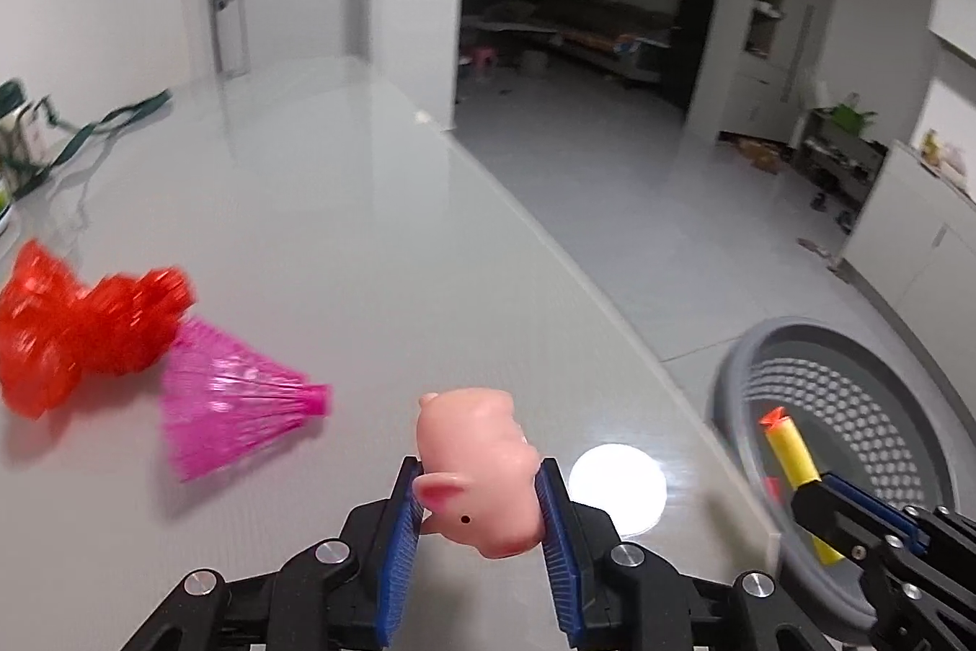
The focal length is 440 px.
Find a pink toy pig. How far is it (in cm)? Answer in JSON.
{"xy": [477, 482], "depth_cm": 9.7}
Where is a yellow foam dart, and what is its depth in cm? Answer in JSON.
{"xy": [781, 434], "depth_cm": 14.4}
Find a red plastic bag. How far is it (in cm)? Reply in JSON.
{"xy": [101, 333], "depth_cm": 15.4}
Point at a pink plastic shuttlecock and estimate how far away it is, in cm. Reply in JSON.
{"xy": [228, 398], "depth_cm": 15.1}
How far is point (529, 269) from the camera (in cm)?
26.8
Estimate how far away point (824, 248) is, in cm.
193.1
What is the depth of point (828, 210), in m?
2.37
